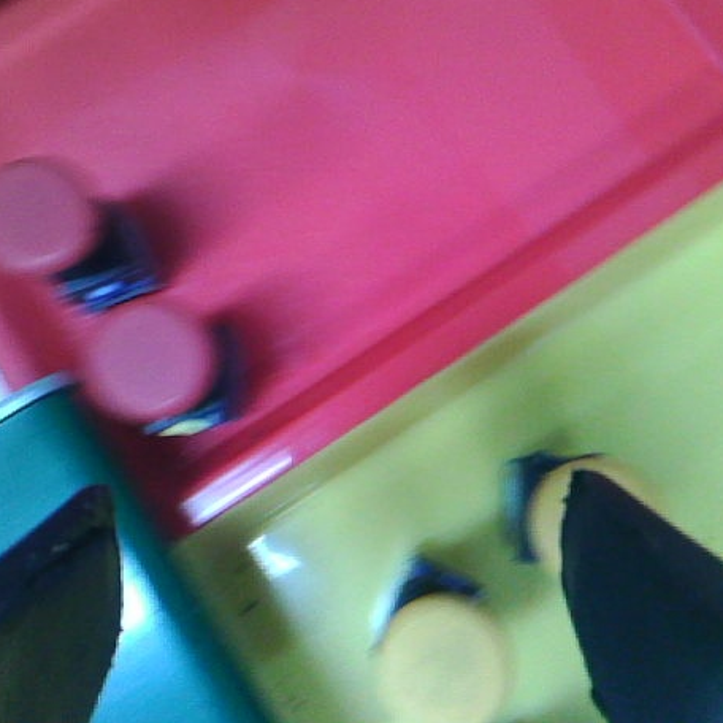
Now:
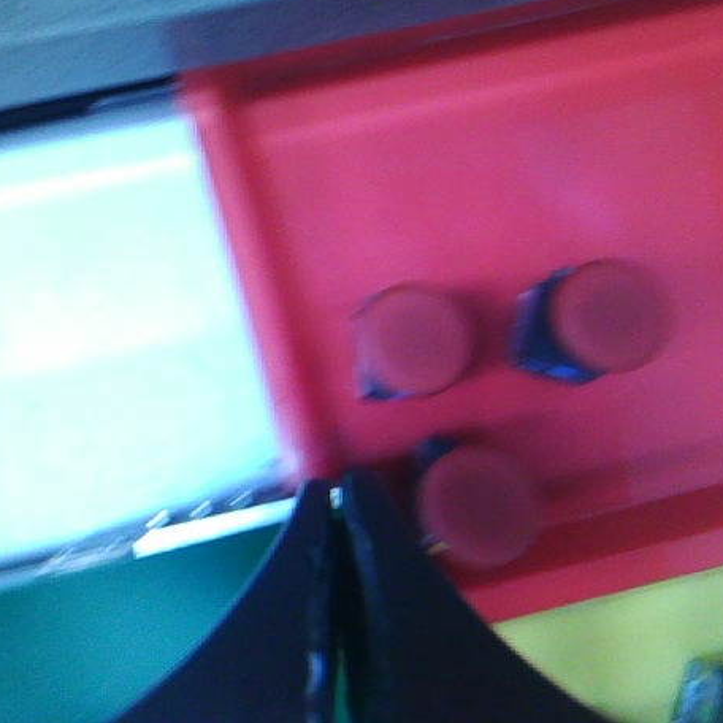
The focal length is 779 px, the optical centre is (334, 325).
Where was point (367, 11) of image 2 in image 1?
out of view
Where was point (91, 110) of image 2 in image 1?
out of view
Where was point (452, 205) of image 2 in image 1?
[127, 100]
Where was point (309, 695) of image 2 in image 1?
on the gripper
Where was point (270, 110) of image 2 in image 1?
out of view
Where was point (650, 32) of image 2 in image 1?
out of view
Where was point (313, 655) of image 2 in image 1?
on the gripper
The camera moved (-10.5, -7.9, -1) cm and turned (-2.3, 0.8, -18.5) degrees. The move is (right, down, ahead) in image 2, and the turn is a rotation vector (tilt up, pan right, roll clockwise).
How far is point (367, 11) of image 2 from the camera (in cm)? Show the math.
In image 1: out of view, so can't triangulate
Estimated depth ≈ 27.1 cm
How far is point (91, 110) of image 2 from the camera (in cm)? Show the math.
In image 1: out of view, so can't triangulate
Estimated depth ≈ 33.8 cm
